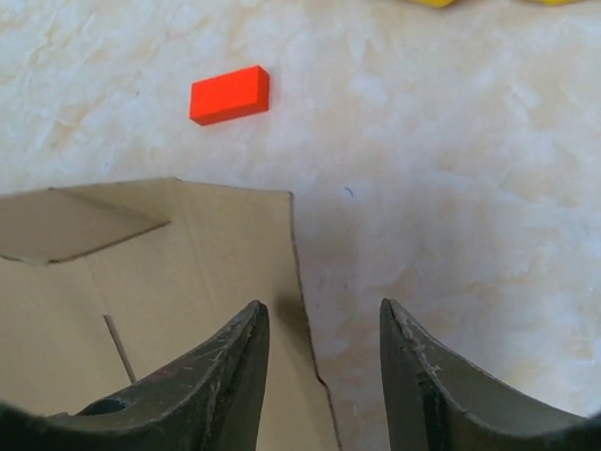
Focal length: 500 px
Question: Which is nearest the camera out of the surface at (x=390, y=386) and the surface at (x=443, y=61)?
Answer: the surface at (x=390, y=386)

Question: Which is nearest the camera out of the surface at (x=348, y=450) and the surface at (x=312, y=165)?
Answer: the surface at (x=348, y=450)

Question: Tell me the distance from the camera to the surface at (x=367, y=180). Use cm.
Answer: 25.7 cm

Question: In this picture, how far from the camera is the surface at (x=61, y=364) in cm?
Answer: 26.8 cm

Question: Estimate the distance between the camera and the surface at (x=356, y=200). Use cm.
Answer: 25.8 cm

